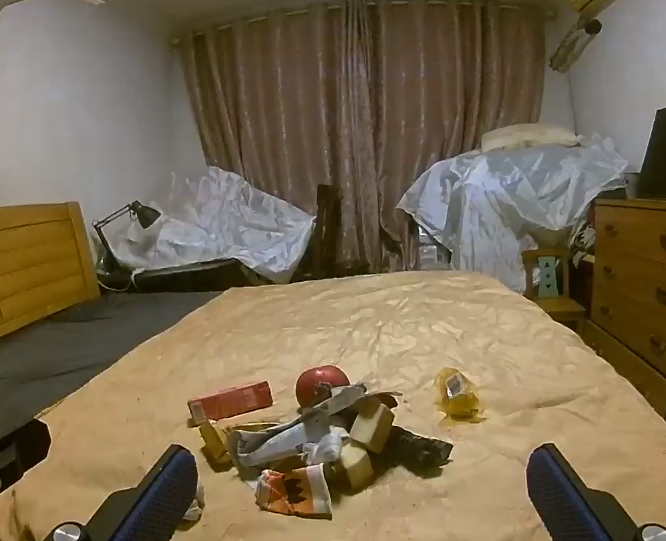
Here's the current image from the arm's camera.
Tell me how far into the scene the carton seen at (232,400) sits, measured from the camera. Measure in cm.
57.4 centimetres
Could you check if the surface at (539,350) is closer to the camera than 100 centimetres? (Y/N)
Y
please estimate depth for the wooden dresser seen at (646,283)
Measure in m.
1.143 metres
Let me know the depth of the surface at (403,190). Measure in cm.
266.3 centimetres
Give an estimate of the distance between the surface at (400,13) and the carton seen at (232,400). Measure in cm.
281.9 centimetres
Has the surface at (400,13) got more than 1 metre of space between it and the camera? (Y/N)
Y
